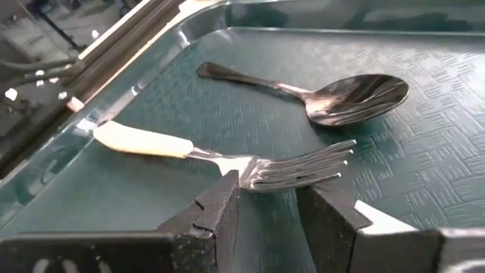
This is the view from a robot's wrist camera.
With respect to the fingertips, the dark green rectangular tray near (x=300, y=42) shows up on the right side of the frame.
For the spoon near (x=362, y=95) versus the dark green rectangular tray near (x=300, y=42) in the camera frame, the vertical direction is down.
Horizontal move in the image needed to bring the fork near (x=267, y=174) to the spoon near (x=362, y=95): right.
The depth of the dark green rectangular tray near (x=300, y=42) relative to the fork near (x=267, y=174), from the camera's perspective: farther.
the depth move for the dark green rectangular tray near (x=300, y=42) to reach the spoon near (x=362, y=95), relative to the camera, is closer
